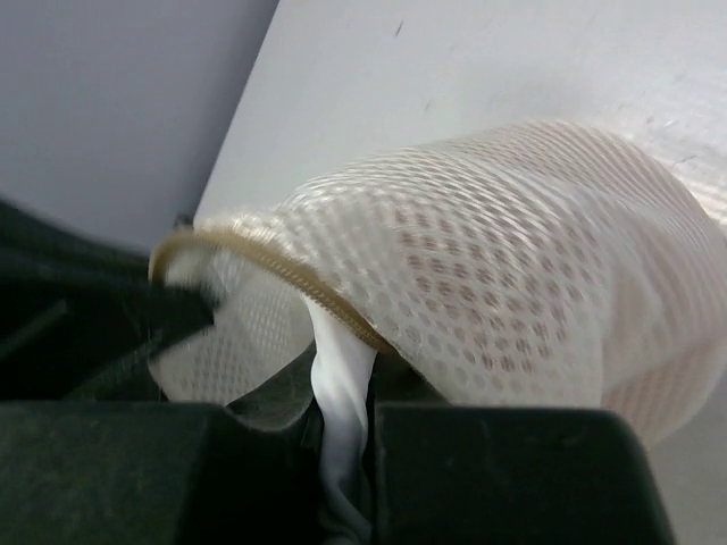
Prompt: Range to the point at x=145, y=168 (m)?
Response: ~0.557 m

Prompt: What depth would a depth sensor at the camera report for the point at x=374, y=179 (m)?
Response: ~0.117 m

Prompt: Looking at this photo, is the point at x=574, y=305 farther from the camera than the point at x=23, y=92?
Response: No

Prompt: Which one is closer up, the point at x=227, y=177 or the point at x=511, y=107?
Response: The point at x=511, y=107

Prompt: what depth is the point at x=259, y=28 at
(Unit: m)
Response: ~0.533 m

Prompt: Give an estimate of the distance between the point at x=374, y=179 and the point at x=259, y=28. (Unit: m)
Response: ~0.513 m

